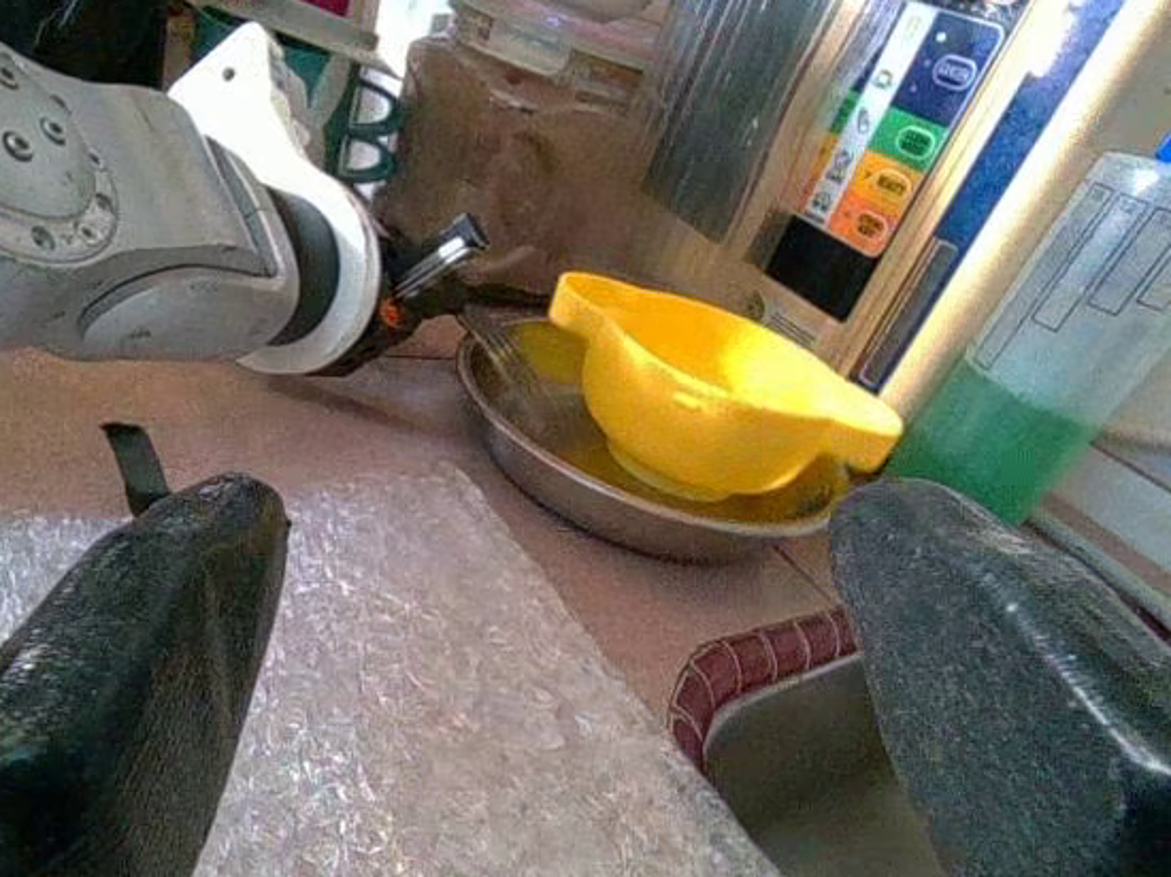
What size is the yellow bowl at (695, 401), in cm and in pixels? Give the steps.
True size: about 11.8 cm
Edges: (584, 364), (883, 463)
Size in pixels = sqrt((883 - 584)^2 + (463 - 364)^2) = 315 px
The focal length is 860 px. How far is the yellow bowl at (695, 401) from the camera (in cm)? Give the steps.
Depth = focal length * true size / size in pixels = 860 * 11.8 / 315 = 32.2 cm
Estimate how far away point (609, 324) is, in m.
0.32
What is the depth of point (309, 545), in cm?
23.9
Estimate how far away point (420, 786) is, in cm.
18.5
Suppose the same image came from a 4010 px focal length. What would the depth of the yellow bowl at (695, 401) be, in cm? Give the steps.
Depth = focal length * true size / size in pixels = 4010 * 11.8 / 315 = 150.2 cm
